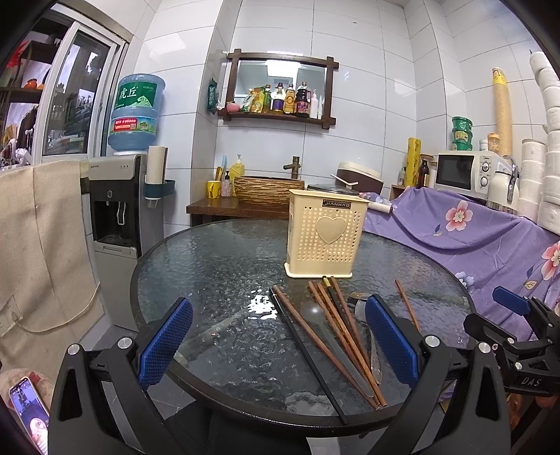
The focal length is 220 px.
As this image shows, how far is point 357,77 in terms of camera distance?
1192 millimetres

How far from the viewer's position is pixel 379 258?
1.737 feet

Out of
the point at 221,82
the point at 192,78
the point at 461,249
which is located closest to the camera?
the point at 461,249

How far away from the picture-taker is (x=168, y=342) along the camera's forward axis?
78mm

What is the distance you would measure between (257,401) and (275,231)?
559 millimetres

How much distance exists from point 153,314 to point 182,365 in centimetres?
10.3

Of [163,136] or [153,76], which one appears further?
[163,136]

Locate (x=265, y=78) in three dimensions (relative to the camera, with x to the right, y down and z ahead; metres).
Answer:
(-0.100, -1.103, 1.208)

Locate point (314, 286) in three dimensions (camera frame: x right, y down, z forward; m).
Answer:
(0.059, 0.087, 0.360)

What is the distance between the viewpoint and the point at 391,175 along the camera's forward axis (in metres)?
1.416

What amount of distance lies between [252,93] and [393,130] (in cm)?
105.8

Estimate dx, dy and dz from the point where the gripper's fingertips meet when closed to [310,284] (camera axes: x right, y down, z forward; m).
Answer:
(0.054, 0.050, 0.232)

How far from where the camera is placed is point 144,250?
0.875m

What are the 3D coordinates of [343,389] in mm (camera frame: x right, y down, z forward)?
(64, 155, 169)

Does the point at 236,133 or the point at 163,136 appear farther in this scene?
the point at 236,133

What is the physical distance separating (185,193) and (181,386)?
3.360ft

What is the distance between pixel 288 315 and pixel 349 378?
12.9 centimetres

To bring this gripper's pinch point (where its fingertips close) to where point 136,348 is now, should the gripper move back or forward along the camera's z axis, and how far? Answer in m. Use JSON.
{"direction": "back", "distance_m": 0.068}

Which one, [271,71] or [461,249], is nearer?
[461,249]

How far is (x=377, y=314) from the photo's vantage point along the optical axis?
0.093 metres

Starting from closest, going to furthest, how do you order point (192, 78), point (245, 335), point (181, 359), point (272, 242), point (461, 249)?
point (181, 359) → point (245, 335) → point (272, 242) → point (461, 249) → point (192, 78)

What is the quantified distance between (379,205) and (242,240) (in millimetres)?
719

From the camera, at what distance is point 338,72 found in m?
1.185

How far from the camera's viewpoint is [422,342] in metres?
0.062

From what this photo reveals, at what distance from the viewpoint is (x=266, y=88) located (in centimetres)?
115.8

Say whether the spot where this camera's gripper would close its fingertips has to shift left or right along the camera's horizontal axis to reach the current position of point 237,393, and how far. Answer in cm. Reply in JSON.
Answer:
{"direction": "left", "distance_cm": 4.0}

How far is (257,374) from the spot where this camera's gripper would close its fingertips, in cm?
12.2
